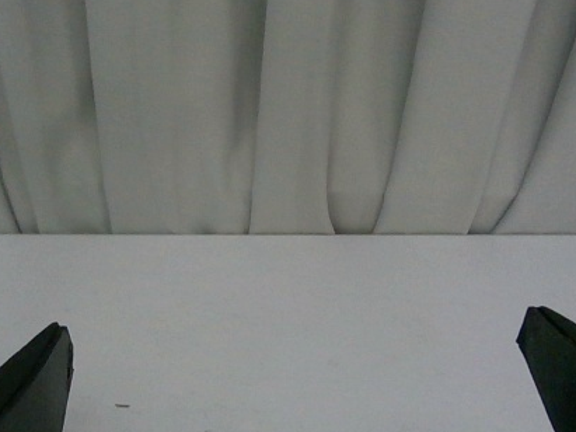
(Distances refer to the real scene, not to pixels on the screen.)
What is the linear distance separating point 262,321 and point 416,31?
0.262 metres

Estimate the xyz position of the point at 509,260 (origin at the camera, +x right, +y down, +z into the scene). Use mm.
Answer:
(206, 41, 548)

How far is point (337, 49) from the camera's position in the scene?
44.4 centimetres

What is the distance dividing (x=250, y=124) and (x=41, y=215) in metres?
0.224

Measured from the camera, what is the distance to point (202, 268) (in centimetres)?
51.1

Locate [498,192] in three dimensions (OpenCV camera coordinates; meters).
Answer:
(0.195, -0.022, 0.545)

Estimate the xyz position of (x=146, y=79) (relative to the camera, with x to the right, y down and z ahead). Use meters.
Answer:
(-0.115, -0.111, 0.440)

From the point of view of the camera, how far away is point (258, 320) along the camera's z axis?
18.14 inches

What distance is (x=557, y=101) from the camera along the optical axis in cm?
48.6

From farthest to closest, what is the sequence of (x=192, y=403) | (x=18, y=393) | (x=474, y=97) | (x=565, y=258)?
(x=565, y=258)
(x=474, y=97)
(x=192, y=403)
(x=18, y=393)

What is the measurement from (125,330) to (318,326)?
15.7 centimetres

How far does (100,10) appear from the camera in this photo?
1.324 ft

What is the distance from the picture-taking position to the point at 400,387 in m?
0.412

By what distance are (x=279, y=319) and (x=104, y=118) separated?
0.224m

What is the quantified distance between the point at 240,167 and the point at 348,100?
11.3 centimetres

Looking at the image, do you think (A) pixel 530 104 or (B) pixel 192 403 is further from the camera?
(A) pixel 530 104

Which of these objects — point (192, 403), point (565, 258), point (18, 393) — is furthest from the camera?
point (565, 258)

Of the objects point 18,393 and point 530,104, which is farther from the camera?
point 530,104

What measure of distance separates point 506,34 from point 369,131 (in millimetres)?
129

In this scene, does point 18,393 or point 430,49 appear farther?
point 430,49

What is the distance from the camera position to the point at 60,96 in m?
0.455

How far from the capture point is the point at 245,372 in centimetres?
41.3

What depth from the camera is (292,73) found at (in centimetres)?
44.5
